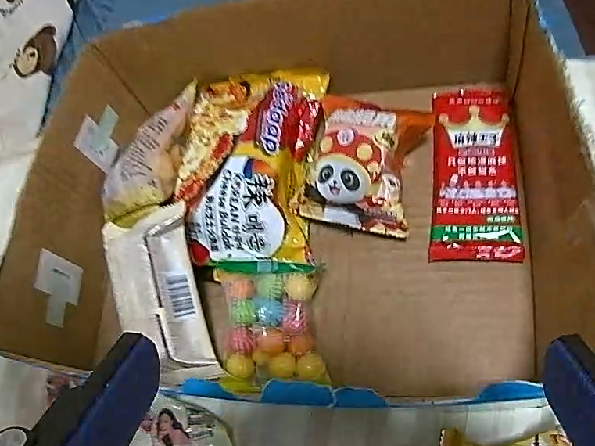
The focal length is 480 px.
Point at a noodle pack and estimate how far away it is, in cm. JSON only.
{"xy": [255, 170], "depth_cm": 32.4}
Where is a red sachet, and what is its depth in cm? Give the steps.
Pixel: (475, 174)
Edge pixels: (432, 174), (519, 175)
Size in pixels = √((519 - 432)² + (175 - 174)²) = 87 px
Actual size ≈ 6.0 cm
Distance = focal length · actual size / size in pixels = 480 · 6.0 / 87 = 33.1 cm
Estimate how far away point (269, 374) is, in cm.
28.3
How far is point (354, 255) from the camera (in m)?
0.321
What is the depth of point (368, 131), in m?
0.311
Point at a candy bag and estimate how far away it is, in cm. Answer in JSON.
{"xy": [267, 323], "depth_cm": 28.8}
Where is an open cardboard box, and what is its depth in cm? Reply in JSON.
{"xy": [555, 170], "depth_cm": 25.4}
